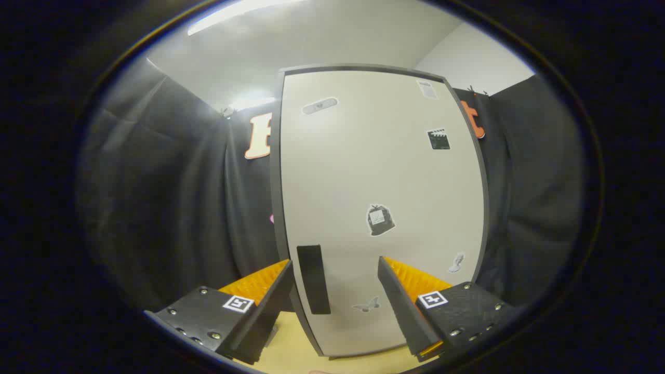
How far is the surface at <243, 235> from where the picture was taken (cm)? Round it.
About 68 cm.
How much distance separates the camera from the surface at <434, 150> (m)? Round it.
About 0.24 m.
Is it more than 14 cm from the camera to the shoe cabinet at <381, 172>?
Yes.
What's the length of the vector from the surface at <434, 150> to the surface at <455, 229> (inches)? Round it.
About 6 in.
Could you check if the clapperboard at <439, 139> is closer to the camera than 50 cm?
Yes.
